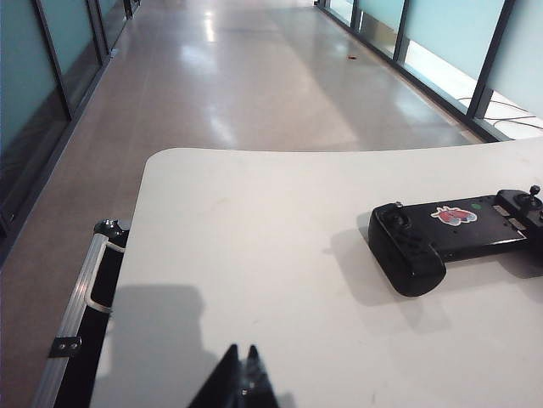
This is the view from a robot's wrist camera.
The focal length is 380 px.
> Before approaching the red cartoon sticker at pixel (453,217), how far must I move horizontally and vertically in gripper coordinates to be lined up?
Right: 8.1 inches, down: 5.7 inches.
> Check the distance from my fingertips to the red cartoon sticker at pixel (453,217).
Roughly 15.9 inches.
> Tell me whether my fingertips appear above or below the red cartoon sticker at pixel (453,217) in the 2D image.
Below.
